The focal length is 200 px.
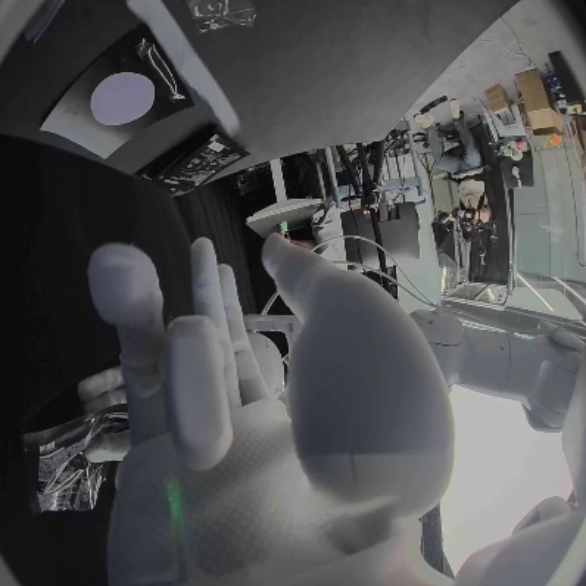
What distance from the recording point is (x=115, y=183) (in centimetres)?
56.5

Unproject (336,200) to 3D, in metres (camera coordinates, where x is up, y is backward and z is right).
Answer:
(0.430, -1.099, 0.254)

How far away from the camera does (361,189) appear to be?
629 millimetres

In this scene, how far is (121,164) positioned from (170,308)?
0.762 meters

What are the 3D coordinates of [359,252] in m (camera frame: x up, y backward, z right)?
(0.225, -1.307, 0.458)

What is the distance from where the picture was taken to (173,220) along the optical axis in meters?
1.060

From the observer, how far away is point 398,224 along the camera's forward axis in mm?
1263

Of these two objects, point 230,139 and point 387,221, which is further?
point 387,221

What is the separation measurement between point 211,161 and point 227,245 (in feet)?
6.159

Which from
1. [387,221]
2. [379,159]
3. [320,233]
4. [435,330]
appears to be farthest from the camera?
[320,233]

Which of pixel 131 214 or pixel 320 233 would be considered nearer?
pixel 131 214

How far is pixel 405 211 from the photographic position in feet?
4.171

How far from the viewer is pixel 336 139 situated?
41.8 centimetres

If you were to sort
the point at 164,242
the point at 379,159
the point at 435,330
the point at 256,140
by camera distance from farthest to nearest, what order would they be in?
the point at 164,242
the point at 379,159
the point at 256,140
the point at 435,330

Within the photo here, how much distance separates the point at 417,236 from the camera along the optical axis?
1.291 m

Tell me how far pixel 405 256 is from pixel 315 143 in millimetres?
1133

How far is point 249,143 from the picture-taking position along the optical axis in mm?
366

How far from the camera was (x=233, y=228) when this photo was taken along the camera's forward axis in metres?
2.418

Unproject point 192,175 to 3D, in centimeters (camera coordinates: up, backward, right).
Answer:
(21.9, -38.9, -22.7)

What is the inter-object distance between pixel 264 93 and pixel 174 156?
0.662 ft

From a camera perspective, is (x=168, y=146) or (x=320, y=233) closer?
(x=168, y=146)

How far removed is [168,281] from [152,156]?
0.769 meters

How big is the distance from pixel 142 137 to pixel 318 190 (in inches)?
53.71
